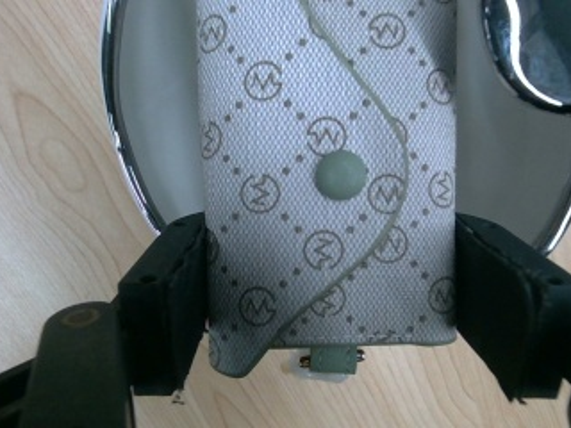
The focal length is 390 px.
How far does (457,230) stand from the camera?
0.087 metres

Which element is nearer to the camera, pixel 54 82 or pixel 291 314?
pixel 291 314

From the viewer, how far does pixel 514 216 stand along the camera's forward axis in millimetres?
106

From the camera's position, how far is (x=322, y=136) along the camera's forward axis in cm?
8.1

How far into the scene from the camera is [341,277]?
0.083 metres

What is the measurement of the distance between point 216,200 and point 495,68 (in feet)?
0.207

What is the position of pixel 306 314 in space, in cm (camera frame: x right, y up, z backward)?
(0.4, -2.2, -8.4)

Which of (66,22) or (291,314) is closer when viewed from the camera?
(291,314)

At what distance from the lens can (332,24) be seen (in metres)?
0.078

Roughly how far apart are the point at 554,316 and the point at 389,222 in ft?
0.109

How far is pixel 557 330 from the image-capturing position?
2.54 inches

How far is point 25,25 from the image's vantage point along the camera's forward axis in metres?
0.154

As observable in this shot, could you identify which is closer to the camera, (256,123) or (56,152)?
(256,123)

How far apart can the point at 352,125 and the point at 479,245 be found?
36 mm

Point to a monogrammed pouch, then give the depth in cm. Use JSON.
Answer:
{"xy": [323, 179], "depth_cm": 8.1}

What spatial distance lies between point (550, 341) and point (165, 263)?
0.069m

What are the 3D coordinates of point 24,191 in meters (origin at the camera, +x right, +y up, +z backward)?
(-0.110, 0.009, -0.165)

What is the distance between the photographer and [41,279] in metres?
0.174
